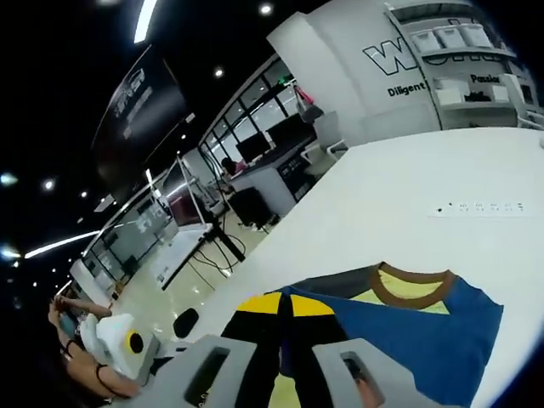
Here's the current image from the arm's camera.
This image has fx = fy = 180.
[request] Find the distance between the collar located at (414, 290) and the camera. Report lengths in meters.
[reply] 0.19
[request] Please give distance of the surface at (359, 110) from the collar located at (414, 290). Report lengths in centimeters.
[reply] 237
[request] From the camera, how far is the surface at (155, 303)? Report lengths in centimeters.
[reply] 234
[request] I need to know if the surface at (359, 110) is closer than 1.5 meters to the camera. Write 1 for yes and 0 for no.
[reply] 0
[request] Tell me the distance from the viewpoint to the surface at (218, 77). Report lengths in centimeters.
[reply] 283
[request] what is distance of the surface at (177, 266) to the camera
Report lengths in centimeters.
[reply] 45
